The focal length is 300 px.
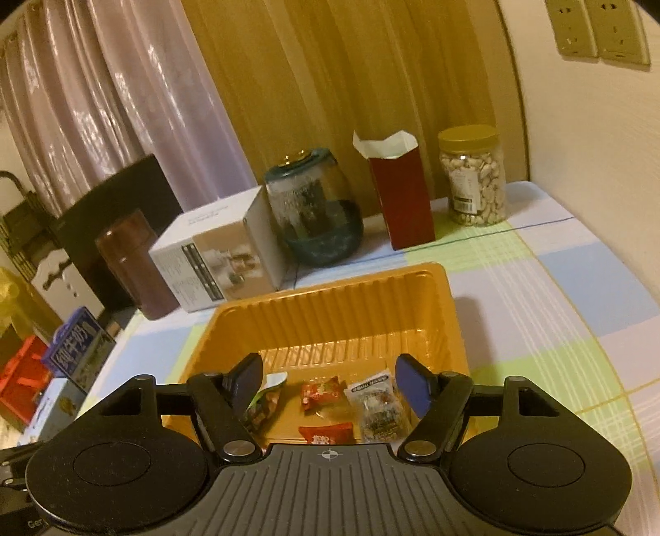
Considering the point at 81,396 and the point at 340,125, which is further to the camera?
the point at 81,396

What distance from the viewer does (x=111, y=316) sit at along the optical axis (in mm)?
855

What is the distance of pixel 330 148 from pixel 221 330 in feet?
1.094

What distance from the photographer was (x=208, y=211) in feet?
1.554

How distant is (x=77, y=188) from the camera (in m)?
1.314

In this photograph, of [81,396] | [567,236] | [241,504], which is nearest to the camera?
[241,504]

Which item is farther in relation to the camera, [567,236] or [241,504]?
[567,236]

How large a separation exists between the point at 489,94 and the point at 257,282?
0.493 metres

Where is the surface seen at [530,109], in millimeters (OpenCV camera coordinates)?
(345, -303, 381)

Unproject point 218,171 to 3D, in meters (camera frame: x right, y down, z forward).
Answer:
(-0.523, -0.544, 1.322)

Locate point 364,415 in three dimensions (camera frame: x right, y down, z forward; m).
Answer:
(0.029, 0.106, 0.239)

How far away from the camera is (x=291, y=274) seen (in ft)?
1.603

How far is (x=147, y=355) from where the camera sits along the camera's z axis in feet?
1.453

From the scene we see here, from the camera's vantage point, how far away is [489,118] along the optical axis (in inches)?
16.51

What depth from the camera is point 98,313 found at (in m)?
1.121

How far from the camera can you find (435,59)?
1.215ft

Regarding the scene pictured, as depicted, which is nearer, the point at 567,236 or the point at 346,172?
the point at 567,236

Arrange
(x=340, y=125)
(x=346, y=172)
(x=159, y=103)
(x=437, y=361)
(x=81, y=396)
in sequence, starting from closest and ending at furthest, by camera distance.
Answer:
(x=437, y=361)
(x=340, y=125)
(x=346, y=172)
(x=81, y=396)
(x=159, y=103)

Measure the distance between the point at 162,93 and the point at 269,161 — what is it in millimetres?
1120

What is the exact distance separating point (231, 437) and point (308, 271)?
0.421 metres

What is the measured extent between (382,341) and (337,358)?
5.1cm

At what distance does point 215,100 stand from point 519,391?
1.464m

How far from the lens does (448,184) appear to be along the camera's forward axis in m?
0.418
